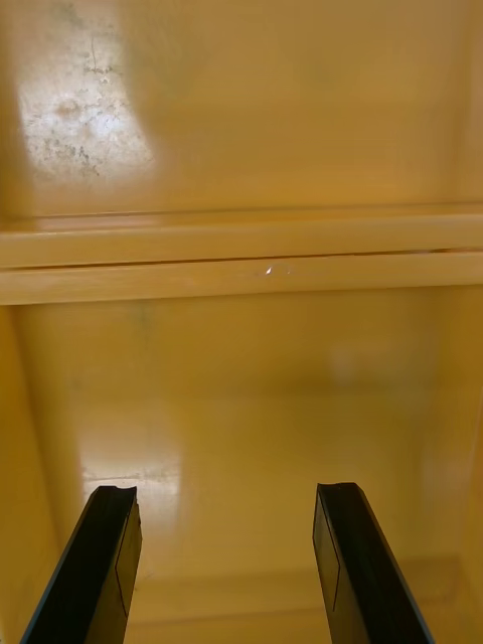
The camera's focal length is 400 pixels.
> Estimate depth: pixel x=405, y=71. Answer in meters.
0.213
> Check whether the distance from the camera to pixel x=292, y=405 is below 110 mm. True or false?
false
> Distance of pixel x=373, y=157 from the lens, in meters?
0.224
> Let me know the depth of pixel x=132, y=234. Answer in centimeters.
16.8
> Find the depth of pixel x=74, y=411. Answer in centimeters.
25.4
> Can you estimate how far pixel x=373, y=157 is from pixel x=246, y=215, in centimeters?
8.0
